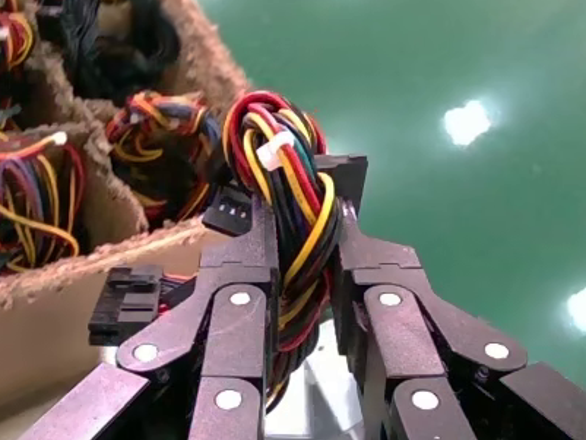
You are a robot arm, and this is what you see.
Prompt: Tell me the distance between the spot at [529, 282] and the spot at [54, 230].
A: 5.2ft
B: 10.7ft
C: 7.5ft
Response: A

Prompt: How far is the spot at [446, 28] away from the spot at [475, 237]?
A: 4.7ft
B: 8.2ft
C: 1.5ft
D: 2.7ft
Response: D

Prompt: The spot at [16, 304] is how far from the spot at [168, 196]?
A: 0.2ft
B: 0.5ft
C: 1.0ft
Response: B

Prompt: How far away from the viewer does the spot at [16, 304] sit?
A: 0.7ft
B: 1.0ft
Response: B

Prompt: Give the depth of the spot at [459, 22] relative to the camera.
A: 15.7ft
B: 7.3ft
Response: B

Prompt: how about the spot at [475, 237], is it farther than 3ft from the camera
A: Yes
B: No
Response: A

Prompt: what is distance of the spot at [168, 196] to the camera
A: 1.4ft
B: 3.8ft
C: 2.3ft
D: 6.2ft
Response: A

